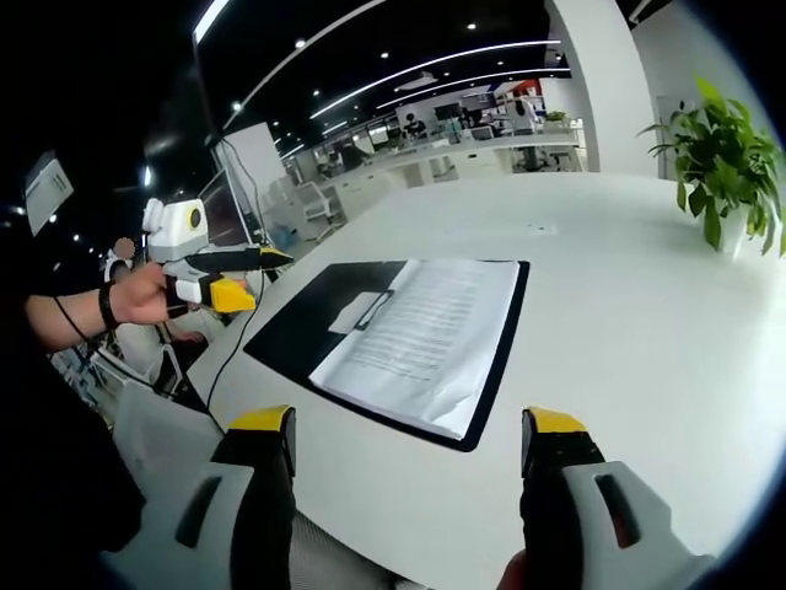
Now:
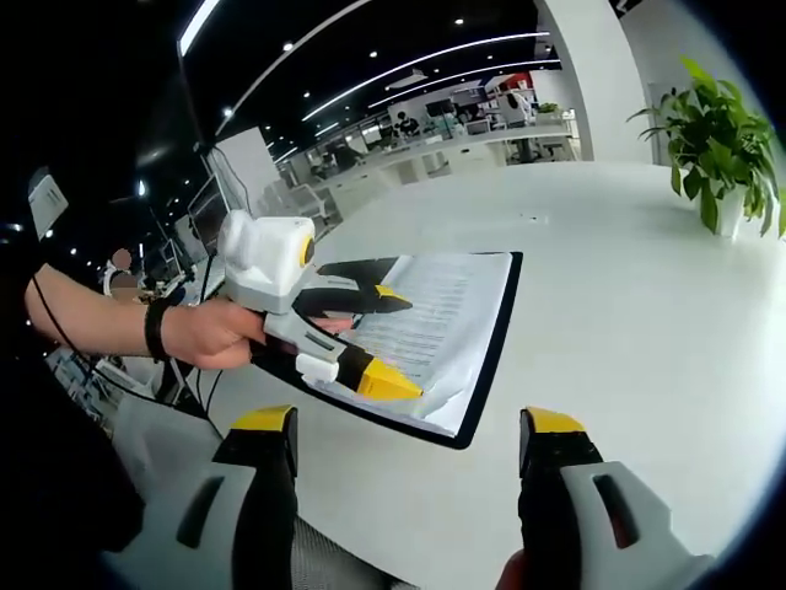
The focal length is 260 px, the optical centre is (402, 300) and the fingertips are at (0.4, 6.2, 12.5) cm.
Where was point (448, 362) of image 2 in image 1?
[457, 367]
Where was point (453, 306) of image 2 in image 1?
[463, 312]
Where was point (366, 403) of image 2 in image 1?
[373, 405]
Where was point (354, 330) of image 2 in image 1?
[362, 331]
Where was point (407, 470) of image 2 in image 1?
[410, 470]
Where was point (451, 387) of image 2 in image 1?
[460, 392]
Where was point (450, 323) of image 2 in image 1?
[459, 329]
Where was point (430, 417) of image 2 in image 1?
[439, 420]
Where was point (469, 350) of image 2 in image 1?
[478, 356]
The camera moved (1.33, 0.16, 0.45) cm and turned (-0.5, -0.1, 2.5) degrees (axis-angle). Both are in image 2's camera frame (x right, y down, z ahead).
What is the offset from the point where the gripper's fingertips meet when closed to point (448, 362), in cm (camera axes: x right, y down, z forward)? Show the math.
In image 1: (457, 367)
Lens distortion: too large to triangulate
Depth ≈ 26.1 cm
Right of the camera ≈ 4.8 cm
Down from the camera ≈ 6.4 cm
From the fingertips = (right, down, depth) − fingertips = (4.8, 6.4, 26.1) − (0.4, 6.2, 12.5) = (4.4, 0.2, 13.6) cm
If I closed now, would that point be between the fingertips? no
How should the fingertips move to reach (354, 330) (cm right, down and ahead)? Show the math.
In image 1: (362, 331)
Lens distortion: small
With the camera's turn undone = (362, 331) rotated by (0.5, 0.1, -2.5) degrees = (364, 330)
Shift in x = 364 − 354 = 10 px
Pixels from centre = 364 − 402 = -38 px
Depth = (focal length × move right − pixels from centre × move ahead) ÷ shift = (260 × 1.33 − (-38) × 0.45) ÷ 10 = (345.8 − (-17.1)) ÷ 10 = 362.9 ÷ 10 = 36.3 cm
Right of the camera ≈ -6.9 cm
Down from the camera ≈ 4.2 cm
From the fingertips = (right, down, depth) − fingertips = (-6.9, 4.2, 36.3) − (0.4, 6.2, 12.5) = (-7.3, -2.0, 23.8) cm
If I closed now, would that point be between the fingertips? no
